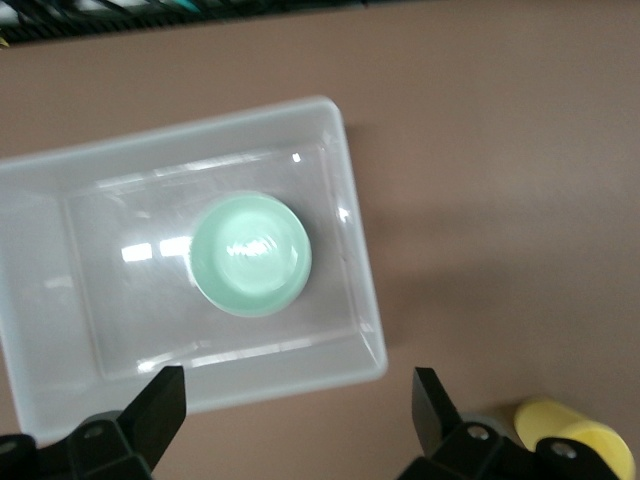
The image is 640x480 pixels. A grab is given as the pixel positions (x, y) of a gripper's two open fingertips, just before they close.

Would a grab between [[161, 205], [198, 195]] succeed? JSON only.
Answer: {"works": false, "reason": "misses"}

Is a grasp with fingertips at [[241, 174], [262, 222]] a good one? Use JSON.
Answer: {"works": false, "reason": "blocked"}

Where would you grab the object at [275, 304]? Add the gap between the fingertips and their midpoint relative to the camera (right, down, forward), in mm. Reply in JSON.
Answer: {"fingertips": [[196, 298], [230, 266]], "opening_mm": 50, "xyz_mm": [-118, 41, 418]}

